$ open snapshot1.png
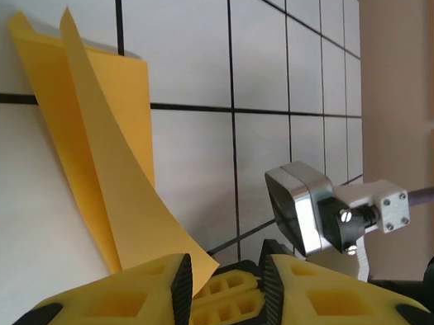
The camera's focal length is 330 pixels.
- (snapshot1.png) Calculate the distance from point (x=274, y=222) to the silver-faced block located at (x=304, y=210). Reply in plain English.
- The straight-line distance between point (x=274, y=222) and the silver-faced block located at (x=304, y=210) is 0.146 meters.
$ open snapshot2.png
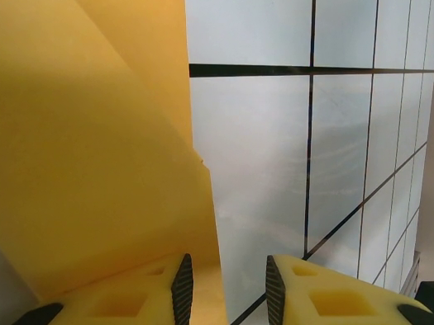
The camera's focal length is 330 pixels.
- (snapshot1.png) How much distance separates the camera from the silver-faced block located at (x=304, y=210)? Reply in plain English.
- The camera is separated from the silver-faced block located at (x=304, y=210) by 0.164 meters.
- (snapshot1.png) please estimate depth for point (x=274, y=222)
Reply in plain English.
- The distance between the camera and point (x=274, y=222) comes out to 0.307 meters.
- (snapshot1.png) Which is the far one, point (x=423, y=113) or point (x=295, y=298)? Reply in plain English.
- Comparing point (x=423, y=113) with point (x=295, y=298), the object at greater depth is point (x=423, y=113).
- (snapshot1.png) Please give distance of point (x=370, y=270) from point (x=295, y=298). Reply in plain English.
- The distance separating point (x=370, y=270) and point (x=295, y=298) is roughly 0.649 meters.
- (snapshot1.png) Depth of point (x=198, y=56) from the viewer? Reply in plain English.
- The picture puts point (x=198, y=56) at a depth of 0.217 meters.
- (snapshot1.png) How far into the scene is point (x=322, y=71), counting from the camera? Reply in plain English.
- Point (x=322, y=71) is at a depth of 0.406 meters.
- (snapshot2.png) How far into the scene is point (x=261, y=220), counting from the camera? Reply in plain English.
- The distance between the camera and point (x=261, y=220) comes out to 0.140 meters.
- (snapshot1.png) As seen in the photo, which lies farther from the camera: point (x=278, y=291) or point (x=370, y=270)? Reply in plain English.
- Of point (x=278, y=291) and point (x=370, y=270), the more distant from the viewpoint is point (x=370, y=270).
